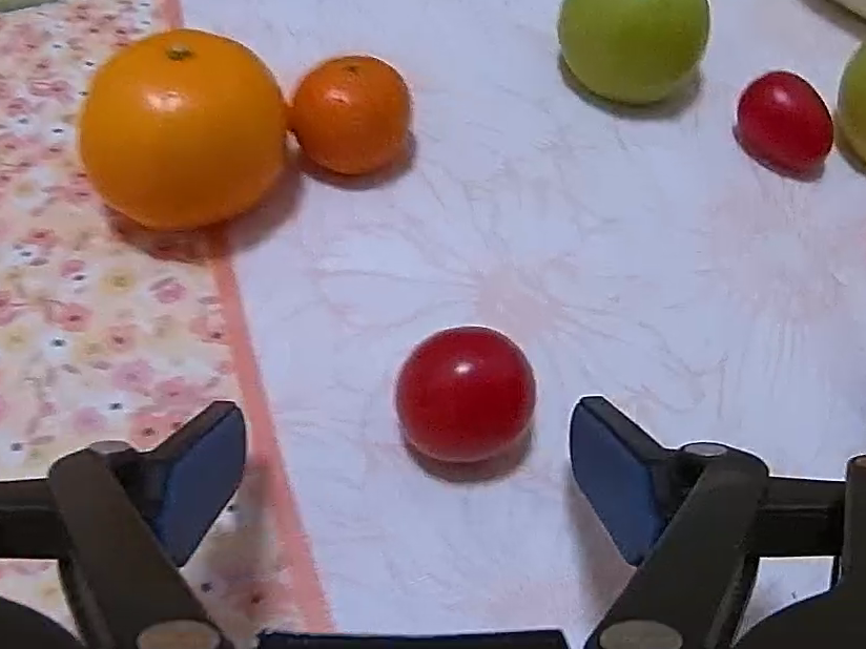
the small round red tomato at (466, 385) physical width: 30 millimeters
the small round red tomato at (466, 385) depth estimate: 160 millimeters
